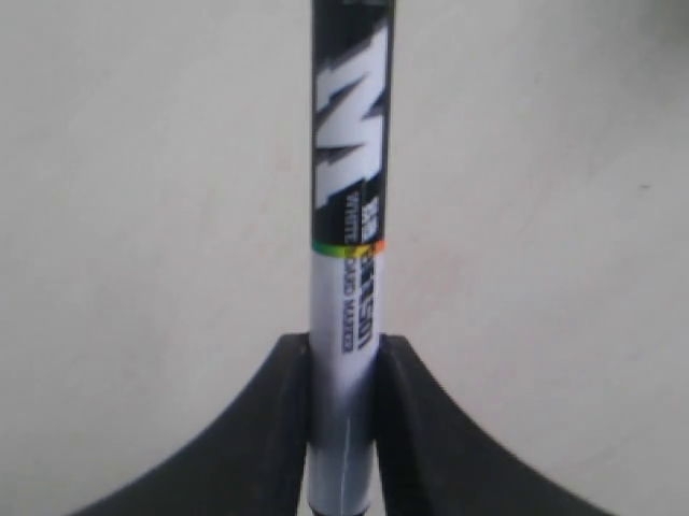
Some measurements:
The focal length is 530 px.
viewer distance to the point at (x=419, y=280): 21.1 cm
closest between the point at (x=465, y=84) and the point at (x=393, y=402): The point at (x=393, y=402)
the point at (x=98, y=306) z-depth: 22.9 cm
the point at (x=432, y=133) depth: 20.0 cm
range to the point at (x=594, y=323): 20.7 cm
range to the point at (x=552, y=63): 19.0 cm
